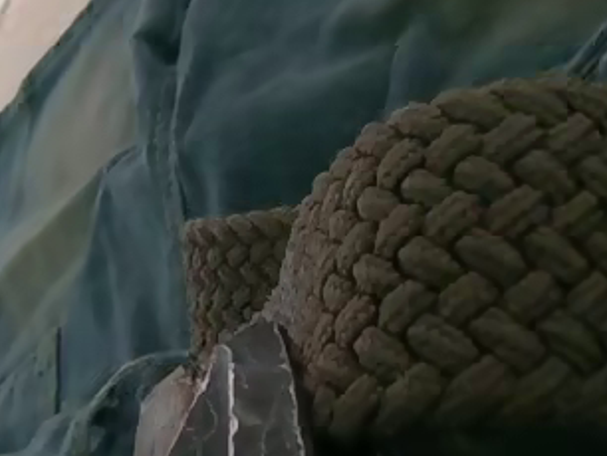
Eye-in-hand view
For pixel (100,90) versus pixel (552,234), the deeper object is pixel (100,90).
The distance between the camera and pixel (229,248) comes out to 14.0 centimeters.
Pixel (502,60) has a depth from the camera of 15.8 centimeters.
Between pixel (459,258) and pixel (106,219), the one closer to the camera is pixel (459,258).
Pixel (496,240) lies at roughly 7.2 centimeters from the camera.
